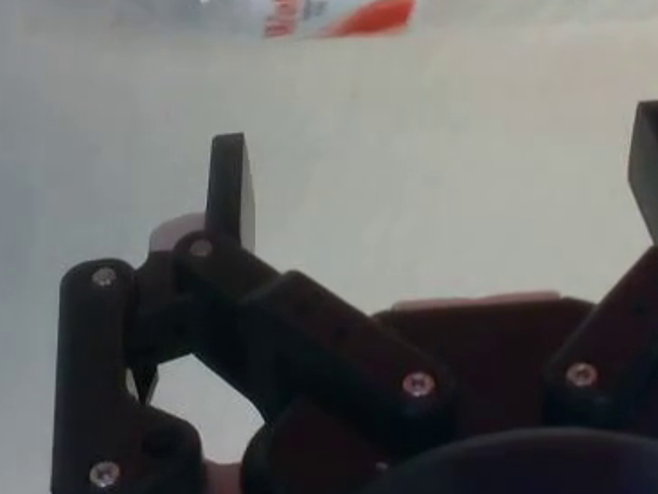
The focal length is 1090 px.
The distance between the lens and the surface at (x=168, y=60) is 0.372 m.
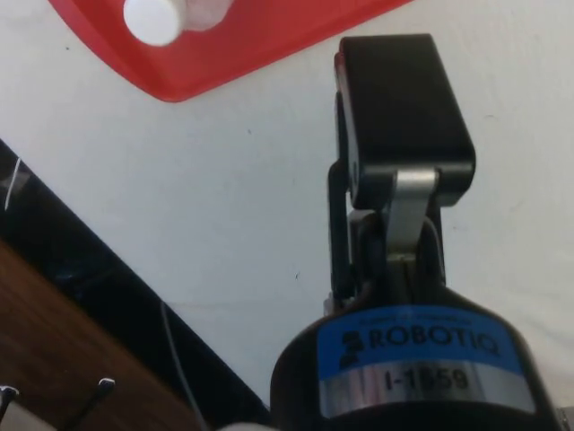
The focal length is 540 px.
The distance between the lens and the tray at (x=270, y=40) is 0.532 m.
